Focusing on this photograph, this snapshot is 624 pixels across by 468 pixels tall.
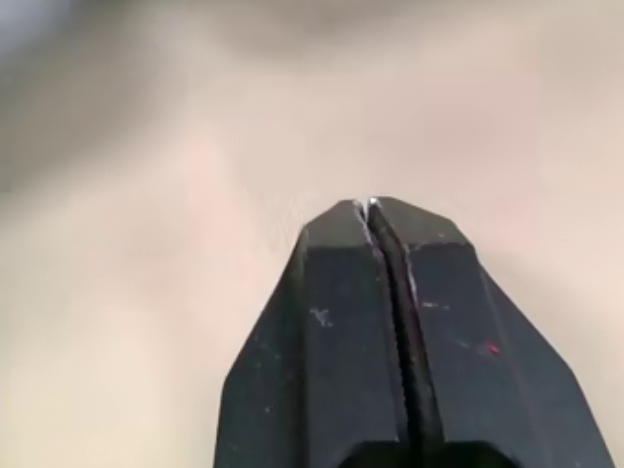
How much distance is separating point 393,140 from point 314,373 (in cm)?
4.3

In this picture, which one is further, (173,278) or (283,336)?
(173,278)

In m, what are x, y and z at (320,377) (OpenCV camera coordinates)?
(0.001, 0.012, 0.064)

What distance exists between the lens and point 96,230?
10.1 cm

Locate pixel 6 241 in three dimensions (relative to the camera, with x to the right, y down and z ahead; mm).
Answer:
(-43, 1, 101)

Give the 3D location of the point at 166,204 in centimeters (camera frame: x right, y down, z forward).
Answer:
(-2.0, -0.4, 10.0)

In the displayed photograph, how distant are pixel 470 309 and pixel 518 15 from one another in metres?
0.047

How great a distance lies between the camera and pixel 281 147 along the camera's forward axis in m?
0.099

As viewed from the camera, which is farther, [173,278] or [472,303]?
[173,278]

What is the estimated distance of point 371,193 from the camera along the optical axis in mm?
98

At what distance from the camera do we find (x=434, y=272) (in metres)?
0.075

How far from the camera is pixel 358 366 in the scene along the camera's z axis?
65 millimetres

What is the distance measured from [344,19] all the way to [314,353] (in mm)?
52

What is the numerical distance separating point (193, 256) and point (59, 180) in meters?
0.022

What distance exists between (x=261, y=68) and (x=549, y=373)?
5.6 centimetres

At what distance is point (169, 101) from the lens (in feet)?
0.331

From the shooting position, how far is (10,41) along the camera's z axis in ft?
0.308

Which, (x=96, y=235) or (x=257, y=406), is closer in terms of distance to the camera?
(x=257, y=406)

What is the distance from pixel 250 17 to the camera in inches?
3.92

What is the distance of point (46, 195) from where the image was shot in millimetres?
101

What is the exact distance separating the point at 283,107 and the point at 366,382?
0.158 feet
